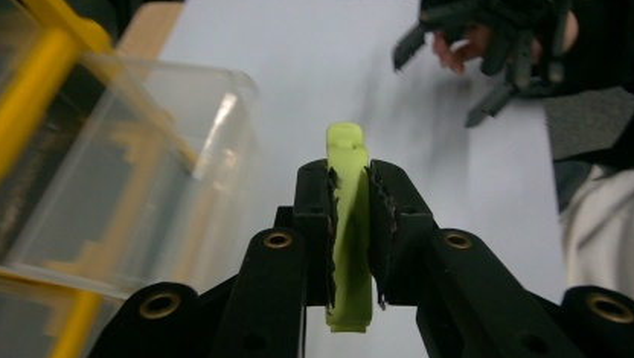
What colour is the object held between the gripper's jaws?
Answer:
The held object is yellow-green.
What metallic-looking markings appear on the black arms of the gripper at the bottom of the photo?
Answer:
The arms have round, brass-coloured rings on them.
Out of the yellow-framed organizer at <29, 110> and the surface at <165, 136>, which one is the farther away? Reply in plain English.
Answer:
The surface at <165, 136> is more distant.
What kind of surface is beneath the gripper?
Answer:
It is a plain white tabletop.
